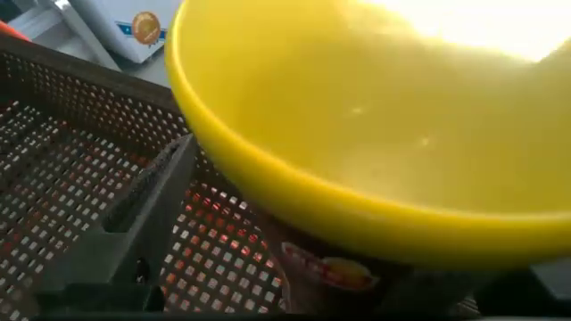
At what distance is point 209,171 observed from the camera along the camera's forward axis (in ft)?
0.837

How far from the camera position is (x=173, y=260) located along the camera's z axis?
23.8 centimetres

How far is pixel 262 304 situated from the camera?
0.215m

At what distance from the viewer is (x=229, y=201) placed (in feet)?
0.857

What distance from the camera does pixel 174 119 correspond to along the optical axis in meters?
0.232

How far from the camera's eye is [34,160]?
0.305m
